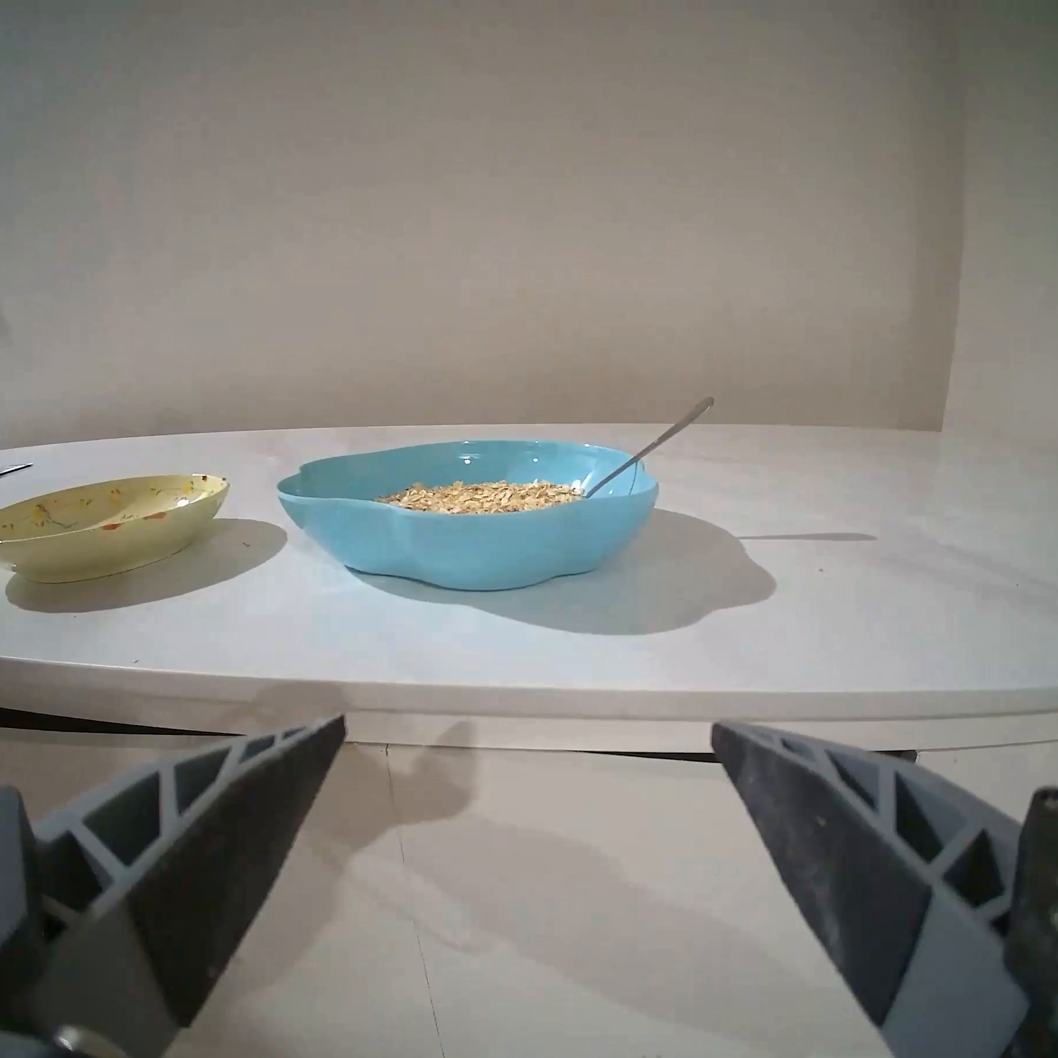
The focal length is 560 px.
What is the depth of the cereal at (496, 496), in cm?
42.0
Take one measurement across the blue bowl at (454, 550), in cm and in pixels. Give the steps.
True size ≈ 19.1 cm
Edges: (289, 515), (647, 515)
Apparent size = 647 - 289 = 358 px
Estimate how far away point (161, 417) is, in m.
1.154
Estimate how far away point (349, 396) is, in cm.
112.6
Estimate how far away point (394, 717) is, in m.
0.220
